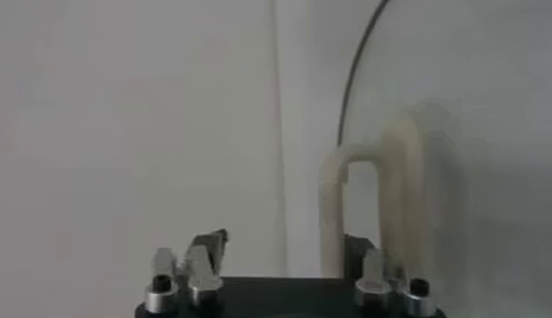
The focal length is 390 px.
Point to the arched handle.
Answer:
(371, 204)

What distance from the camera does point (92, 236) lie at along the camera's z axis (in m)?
0.52

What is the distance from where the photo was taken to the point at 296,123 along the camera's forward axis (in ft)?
1.62

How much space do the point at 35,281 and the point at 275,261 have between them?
32.2cm

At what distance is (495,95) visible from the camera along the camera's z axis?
0.19 m

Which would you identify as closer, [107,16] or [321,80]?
[321,80]

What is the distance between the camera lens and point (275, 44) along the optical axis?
0.57m

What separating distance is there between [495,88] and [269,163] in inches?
16.08

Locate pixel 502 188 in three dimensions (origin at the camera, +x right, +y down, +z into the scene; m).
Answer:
(0.104, 0.014, 0.184)

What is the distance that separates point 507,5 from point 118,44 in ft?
1.56

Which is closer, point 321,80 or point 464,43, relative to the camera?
point 464,43

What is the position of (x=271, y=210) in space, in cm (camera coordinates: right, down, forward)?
(-0.7, 7.4, 57.7)

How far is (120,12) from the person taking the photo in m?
0.52

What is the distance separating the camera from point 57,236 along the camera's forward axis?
1.668ft

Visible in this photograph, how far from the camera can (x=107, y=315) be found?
52.6 cm

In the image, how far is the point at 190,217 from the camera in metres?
0.55

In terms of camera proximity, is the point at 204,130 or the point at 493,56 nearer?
the point at 493,56

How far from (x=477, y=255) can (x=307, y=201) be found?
0.896ft
